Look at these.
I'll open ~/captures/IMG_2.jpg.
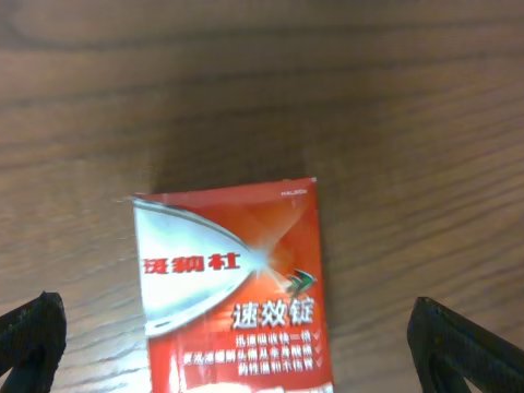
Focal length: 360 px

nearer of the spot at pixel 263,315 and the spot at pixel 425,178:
spot at pixel 263,315
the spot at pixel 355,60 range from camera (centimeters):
16.4
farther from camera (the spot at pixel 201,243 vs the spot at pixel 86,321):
spot at pixel 86,321
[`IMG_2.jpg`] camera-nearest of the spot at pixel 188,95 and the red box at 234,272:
red box at 234,272
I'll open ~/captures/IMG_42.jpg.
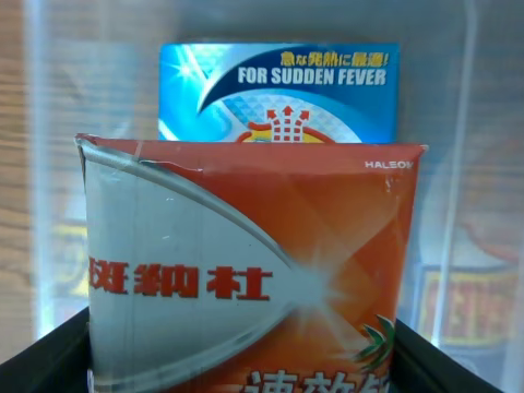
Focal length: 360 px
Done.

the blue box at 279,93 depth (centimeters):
15.6
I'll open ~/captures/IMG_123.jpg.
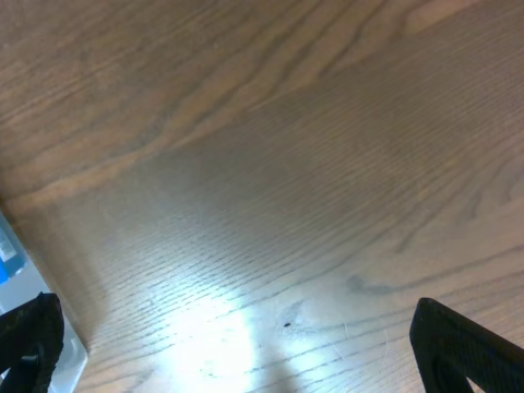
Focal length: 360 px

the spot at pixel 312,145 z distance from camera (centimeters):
31.8
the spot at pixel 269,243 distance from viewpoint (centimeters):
33.1
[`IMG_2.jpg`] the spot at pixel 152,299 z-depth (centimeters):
12.8
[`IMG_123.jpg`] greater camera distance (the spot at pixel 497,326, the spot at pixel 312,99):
spot at pixel 497,326
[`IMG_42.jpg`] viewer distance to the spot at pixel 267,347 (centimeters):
6.4
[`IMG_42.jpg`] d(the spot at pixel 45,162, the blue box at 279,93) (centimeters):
13.6
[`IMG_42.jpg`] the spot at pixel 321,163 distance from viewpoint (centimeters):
6.5
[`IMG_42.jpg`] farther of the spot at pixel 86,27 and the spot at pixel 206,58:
spot at pixel 86,27
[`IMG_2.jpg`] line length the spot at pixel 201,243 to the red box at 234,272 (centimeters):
1.6
